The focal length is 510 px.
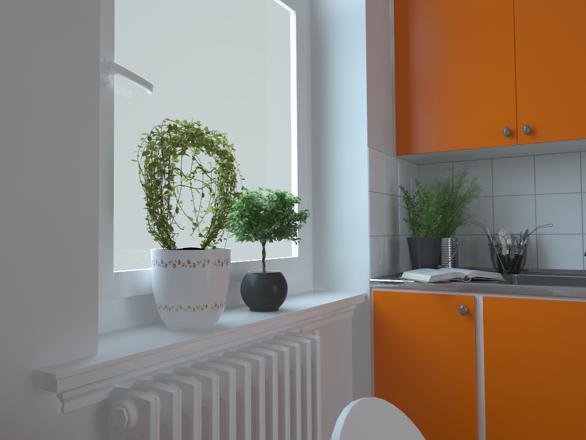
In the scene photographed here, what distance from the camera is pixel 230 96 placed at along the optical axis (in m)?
1.75

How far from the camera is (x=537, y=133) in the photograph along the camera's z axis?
6.76ft

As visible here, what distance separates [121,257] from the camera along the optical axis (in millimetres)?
1334

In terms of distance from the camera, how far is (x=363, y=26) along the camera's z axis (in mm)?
2147

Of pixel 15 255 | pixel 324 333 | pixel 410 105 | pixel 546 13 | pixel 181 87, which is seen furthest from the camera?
pixel 410 105

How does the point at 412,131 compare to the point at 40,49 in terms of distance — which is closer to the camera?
the point at 40,49

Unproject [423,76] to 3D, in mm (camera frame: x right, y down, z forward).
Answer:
(667, -629, 2317)

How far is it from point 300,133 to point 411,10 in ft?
2.74

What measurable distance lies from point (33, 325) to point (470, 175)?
2.17 m

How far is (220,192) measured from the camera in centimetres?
148

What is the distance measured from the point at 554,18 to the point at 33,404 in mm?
2226

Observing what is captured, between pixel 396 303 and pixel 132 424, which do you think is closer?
pixel 132 424

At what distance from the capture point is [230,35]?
1759 mm

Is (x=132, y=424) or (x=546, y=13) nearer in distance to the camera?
(x=132, y=424)

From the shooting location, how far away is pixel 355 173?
2.15m

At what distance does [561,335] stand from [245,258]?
3.65 ft

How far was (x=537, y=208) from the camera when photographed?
93.5 inches

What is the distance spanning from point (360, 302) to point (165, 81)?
3.83 feet

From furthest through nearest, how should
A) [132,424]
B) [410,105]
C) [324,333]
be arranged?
[410,105], [324,333], [132,424]

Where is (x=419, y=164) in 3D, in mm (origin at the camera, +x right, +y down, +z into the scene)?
(751, -262, 2682)

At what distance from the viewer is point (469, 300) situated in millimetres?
1887

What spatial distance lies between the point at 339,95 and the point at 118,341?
144cm

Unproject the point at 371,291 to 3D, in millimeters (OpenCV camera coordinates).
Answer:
(388, 322, 2109)
